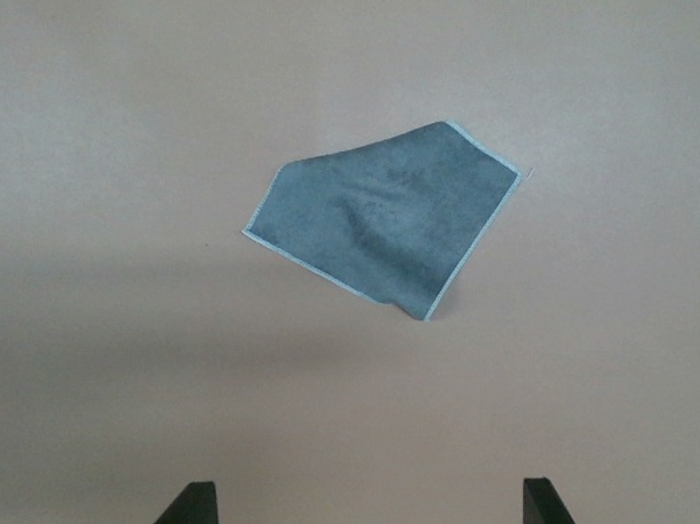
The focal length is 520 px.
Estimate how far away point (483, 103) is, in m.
0.582
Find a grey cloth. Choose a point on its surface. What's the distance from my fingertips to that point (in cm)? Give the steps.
Where the fingertips would meet: pixel (372, 485), depth ≈ 16.4 cm
Grey cloth: pixel (384, 217), depth ≈ 60.2 cm
Ahead = object depth − fingertip depth = 60.2 − 16.4 = 43.8 cm
Right of the fingertips ≈ -1.5 cm
Down from the fingertips ≈ -15.2 cm
Distance = √(ahead² + right² + down²) = √(43.8² + (-1.5)² + (-15.2)²) = 46.4 cm
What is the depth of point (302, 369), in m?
0.635
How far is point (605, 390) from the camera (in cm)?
64.9
